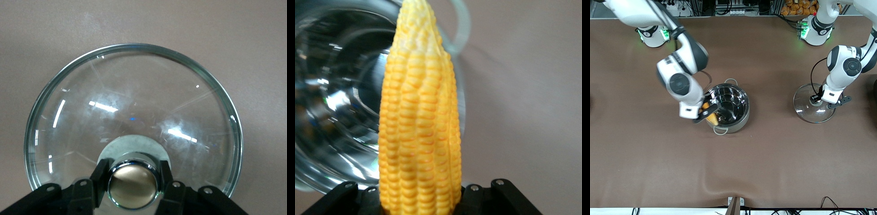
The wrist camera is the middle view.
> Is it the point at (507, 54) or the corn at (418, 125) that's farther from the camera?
the point at (507, 54)
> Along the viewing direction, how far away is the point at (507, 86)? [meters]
0.288 m
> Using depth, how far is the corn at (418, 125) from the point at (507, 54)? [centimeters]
24.6 cm
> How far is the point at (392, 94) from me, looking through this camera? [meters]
0.083 m
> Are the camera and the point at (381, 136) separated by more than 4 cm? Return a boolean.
true
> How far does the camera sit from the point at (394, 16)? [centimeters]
23.1 cm
